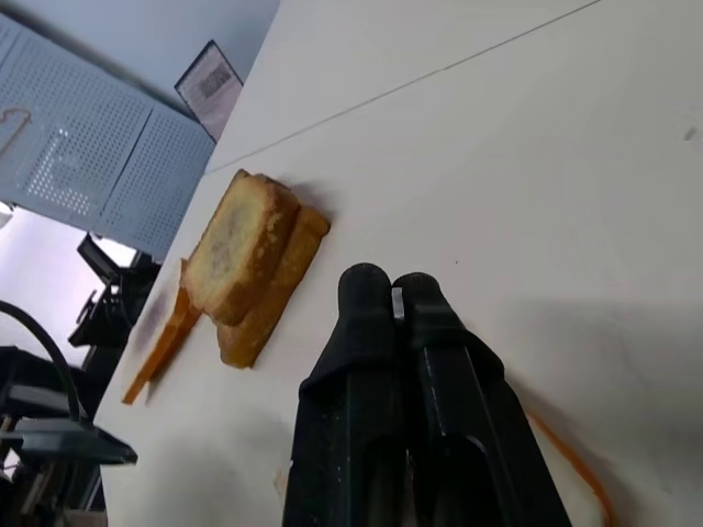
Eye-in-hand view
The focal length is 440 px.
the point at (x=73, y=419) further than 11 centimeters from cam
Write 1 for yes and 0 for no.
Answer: 1
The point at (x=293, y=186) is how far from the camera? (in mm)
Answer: It's roughly 343 millimeters from the lens.
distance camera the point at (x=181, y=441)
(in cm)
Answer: It's 31.0 centimeters away.
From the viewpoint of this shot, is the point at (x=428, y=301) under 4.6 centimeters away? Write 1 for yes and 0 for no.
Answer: 0
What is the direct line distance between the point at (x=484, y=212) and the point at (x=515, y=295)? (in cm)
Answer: 4.1 centimeters or so.
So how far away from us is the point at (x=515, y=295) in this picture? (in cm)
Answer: 15.0 centimeters from the camera.
